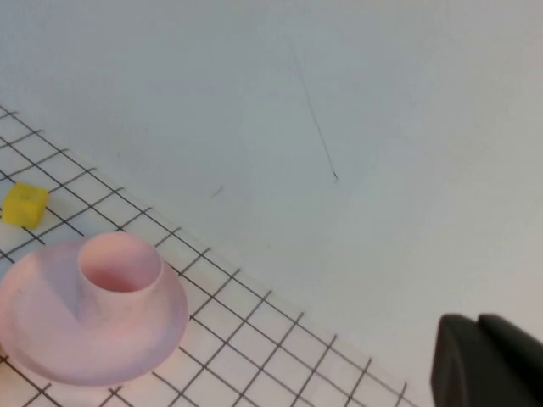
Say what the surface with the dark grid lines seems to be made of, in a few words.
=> Probably ceramic tile
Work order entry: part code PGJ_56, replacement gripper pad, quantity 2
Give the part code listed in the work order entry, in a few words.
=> PGJ_56
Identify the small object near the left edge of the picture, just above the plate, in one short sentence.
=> It is a small yellow block.
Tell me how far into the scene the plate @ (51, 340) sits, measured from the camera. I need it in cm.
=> 50.6 cm
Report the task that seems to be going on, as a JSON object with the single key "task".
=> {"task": "handling a cup on a plate"}
